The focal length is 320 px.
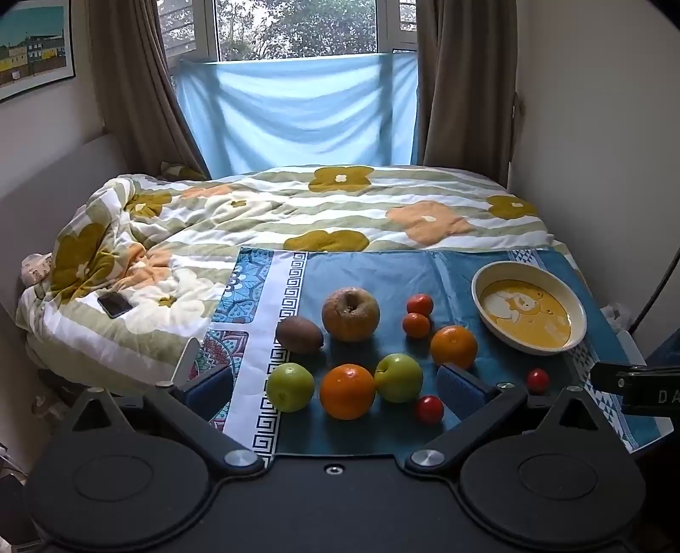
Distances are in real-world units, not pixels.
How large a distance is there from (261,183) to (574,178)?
134.2 cm

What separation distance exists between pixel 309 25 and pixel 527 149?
1266 millimetres

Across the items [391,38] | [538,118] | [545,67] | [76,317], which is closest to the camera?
[76,317]

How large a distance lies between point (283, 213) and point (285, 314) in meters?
0.754

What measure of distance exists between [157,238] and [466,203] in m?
1.191

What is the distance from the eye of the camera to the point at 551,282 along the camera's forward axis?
45.6 centimetres

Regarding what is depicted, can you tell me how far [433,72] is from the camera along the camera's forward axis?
123.6cm

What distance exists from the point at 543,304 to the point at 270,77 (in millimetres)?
1634

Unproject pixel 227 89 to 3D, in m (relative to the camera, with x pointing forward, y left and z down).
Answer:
(1.387, 0.584, -1.111)

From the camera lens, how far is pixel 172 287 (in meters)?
0.845

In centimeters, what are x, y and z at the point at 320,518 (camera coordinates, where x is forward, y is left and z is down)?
(4.6, 0.3, 4.0)

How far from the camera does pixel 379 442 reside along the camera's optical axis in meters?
0.310

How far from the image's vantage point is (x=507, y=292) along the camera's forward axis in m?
0.472

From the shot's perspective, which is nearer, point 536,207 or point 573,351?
point 573,351

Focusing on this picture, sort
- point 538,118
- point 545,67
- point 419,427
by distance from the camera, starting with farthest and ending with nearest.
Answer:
point 538,118, point 545,67, point 419,427

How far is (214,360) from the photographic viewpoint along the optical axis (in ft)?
1.318

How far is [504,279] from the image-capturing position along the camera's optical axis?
49.1cm

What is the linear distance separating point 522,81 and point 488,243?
1009mm

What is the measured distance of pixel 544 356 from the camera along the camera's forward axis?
1.229 ft

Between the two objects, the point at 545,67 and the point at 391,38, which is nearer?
the point at 545,67

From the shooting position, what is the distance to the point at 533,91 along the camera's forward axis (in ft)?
3.412

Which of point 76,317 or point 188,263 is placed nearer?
point 76,317

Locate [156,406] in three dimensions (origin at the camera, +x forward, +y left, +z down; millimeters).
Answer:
(79, 53, 33)
